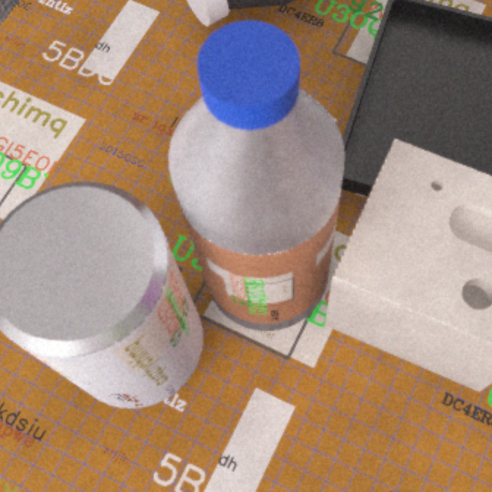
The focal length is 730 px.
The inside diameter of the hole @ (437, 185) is 5 millimeters.
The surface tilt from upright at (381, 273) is 90°.
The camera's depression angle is 69°.
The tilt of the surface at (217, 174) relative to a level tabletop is 63°.
